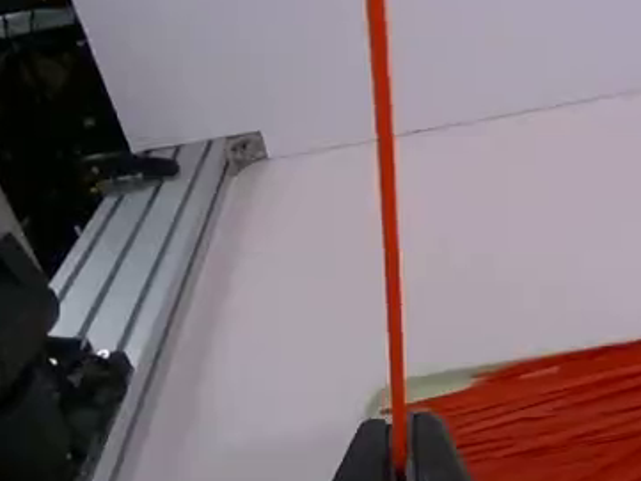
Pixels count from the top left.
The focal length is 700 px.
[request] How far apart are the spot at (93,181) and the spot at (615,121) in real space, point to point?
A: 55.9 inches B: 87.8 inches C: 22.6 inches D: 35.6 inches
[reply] C
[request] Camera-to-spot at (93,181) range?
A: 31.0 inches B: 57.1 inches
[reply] A
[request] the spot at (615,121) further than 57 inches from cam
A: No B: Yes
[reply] A
